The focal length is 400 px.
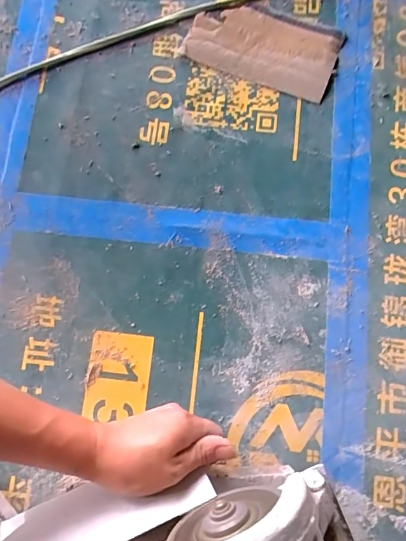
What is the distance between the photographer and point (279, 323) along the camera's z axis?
17.54 inches

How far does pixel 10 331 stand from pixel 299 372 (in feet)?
1.047

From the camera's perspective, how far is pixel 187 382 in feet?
1.392

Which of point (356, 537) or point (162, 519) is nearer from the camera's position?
point (162, 519)

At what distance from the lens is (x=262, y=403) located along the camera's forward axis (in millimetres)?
424

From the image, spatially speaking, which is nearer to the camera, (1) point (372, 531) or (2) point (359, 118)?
(1) point (372, 531)

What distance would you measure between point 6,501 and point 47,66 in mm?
495

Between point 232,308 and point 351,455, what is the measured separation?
0.196 m

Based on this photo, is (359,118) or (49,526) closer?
(49,526)

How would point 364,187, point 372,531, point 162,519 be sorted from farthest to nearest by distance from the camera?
1. point 364,187
2. point 372,531
3. point 162,519

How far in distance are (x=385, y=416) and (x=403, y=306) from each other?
4.79 inches

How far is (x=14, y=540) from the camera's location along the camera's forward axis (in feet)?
1.014

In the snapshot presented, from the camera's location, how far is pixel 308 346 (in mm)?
441

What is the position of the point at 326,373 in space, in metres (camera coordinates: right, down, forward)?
(0.134, 0.112, 0.436)

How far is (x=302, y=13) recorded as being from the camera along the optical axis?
1.789 ft

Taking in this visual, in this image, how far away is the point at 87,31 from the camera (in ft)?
1.711

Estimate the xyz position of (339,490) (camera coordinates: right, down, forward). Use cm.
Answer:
(14.1, 22.8, 40.7)

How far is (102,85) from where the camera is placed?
1.650ft

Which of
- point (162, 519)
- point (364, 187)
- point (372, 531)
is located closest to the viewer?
point (162, 519)

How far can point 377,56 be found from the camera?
53.0 centimetres

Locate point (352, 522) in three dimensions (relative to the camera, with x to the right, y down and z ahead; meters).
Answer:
(0.153, 0.259, 0.403)

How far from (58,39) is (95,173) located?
0.592ft

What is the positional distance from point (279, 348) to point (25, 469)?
0.296m
